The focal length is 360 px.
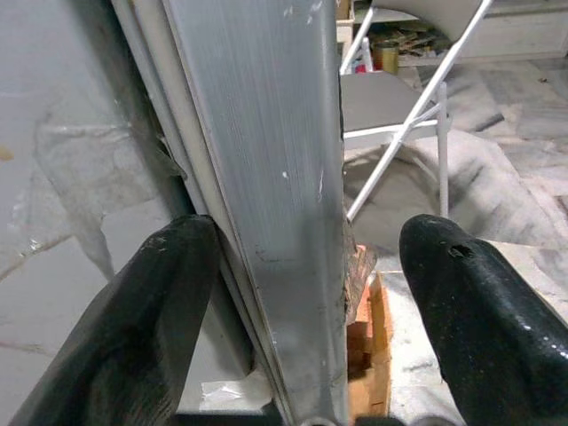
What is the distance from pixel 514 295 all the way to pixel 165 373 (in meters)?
0.063

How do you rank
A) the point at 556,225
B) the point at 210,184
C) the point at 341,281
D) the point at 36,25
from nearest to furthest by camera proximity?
the point at 36,25 → the point at 210,184 → the point at 341,281 → the point at 556,225

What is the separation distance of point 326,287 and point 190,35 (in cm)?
8.4

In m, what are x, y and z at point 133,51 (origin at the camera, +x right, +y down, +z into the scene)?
(-0.031, -0.033, 0.074)

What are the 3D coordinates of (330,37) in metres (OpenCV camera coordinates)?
(0.010, -0.040, 0.082)

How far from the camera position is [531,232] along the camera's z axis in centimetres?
107.4

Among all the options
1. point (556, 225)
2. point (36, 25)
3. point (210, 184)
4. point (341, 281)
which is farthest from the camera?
point (556, 225)

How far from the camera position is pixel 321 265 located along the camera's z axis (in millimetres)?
112

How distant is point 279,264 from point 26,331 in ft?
0.274

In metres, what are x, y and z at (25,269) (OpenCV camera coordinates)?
(-0.071, 0.016, 0.099)

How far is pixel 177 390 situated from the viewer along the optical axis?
7.4 centimetres

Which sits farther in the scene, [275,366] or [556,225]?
[556,225]

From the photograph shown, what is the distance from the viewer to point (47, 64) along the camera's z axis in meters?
0.072

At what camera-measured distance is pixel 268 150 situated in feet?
0.274

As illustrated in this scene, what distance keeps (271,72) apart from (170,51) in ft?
0.065

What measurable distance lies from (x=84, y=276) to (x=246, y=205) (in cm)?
5.2

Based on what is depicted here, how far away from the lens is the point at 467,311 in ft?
0.223

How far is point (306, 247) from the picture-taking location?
0.341 feet

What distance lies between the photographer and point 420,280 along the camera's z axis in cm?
8.9

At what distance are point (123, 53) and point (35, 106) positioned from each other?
0.022m

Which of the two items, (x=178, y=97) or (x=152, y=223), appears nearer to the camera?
(x=178, y=97)

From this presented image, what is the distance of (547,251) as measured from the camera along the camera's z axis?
3.350 ft

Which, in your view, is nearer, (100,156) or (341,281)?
(100,156)
